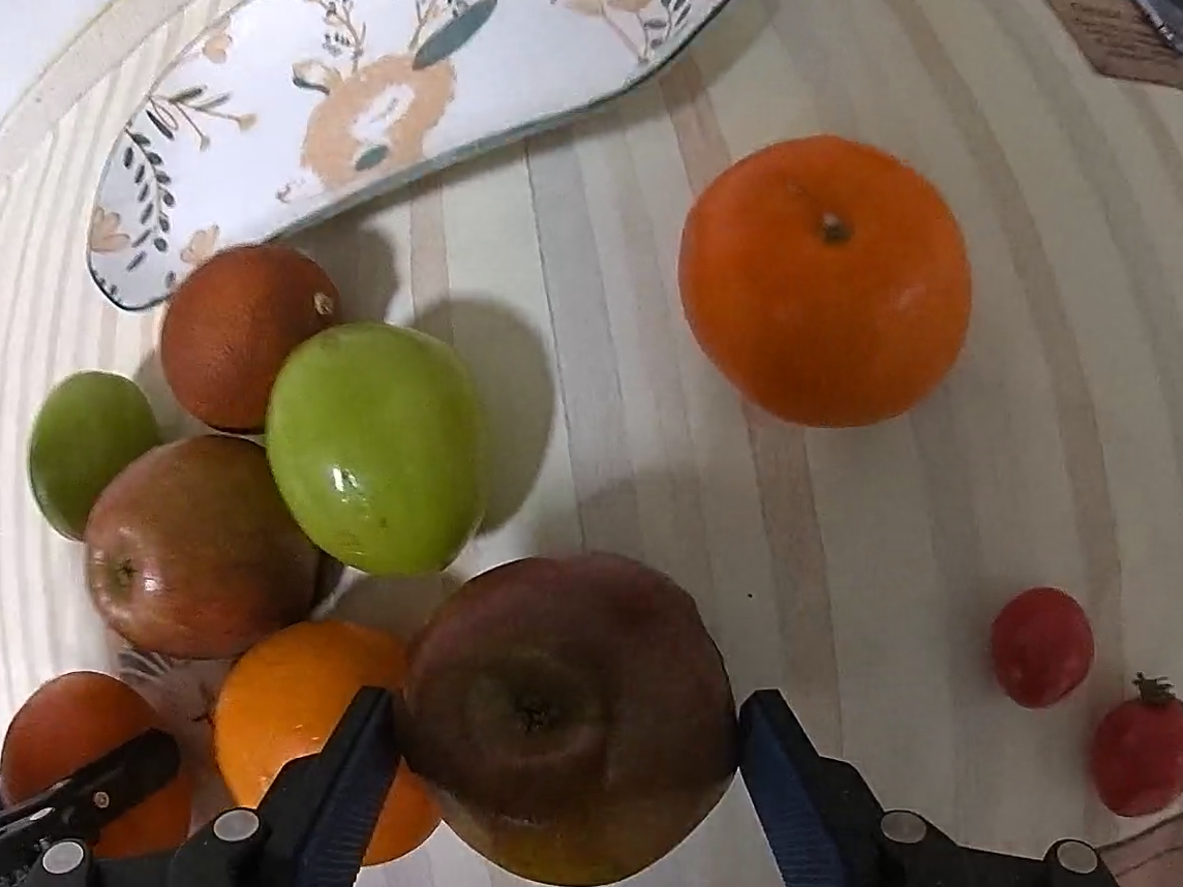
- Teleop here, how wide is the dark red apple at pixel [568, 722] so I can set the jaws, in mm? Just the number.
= 54
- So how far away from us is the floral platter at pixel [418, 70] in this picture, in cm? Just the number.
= 17.1
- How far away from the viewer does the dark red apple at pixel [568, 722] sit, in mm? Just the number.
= 92
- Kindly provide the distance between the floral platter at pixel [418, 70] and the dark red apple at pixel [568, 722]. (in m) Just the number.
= 0.207
